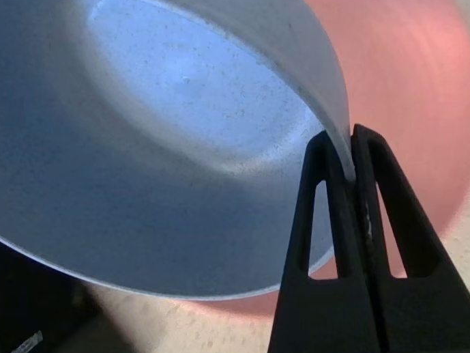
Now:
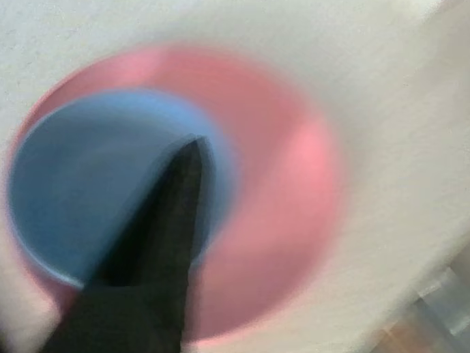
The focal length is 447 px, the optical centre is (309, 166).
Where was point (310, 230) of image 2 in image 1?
[420, 169]
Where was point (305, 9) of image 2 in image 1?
out of view
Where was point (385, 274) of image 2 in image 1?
out of view
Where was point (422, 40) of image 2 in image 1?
out of view
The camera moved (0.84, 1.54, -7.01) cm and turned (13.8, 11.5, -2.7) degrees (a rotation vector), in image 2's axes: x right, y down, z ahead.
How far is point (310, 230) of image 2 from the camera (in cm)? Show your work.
Match in image 1: (420, 169)
Lens distortion: small
With the camera's turn undone = (420, 169) rotated by (-13.8, -11.5, 2.7) degrees = (327, 281)
Parallax in y = 281 − 230 = 51 px
Pixels from centre = 281 − 166 = 115 px
Depth = (focal length × move down − pixels from centre × move ahead) / parallax = (447 × 1.54 − 115 × (-7.01)) / 51 = (688.38 − (-806.15)) / 51 = 1494.53 / 51 = 29.3 cm
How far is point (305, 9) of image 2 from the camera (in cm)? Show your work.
Match in image 1: out of view, so can't triangulate
Estimated depth ≈ 36.8 cm
